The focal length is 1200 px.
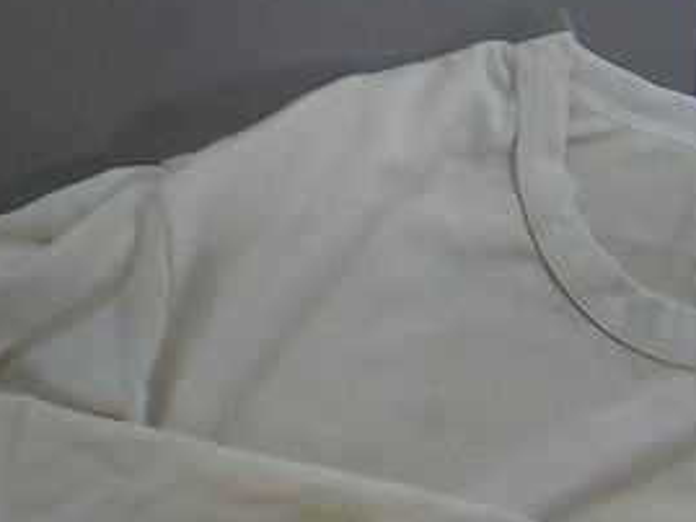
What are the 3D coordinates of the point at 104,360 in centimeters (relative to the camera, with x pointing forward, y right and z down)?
(28.7, -5.8, 2.4)

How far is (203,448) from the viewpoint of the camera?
29.8 centimetres

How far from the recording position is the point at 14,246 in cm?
27.8

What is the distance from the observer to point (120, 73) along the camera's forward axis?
0.961 feet

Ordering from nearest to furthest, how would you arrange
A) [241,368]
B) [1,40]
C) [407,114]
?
[1,40], [241,368], [407,114]

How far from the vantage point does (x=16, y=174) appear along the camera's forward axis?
0.922 ft

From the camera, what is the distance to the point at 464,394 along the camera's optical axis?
332 millimetres

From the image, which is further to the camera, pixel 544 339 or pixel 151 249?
pixel 544 339

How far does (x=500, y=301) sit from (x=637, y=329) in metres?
0.047

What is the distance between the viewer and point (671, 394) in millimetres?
364

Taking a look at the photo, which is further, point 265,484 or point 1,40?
point 265,484

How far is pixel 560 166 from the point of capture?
1.149 ft

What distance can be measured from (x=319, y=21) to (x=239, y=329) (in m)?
0.085

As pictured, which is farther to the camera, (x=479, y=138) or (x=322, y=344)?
(x=479, y=138)

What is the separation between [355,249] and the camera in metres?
0.320

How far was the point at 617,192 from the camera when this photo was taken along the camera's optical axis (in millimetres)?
359

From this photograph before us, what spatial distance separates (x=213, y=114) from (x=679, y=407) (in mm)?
164

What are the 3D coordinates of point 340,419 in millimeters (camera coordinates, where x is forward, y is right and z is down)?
(315, -2, 41)

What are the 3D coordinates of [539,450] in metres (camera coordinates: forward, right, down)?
(0.342, 0.052, 0.052)

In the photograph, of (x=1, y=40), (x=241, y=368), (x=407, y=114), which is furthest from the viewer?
(x=407, y=114)

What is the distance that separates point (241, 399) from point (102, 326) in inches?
1.59

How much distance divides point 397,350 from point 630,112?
0.105 m

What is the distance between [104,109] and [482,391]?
128 mm
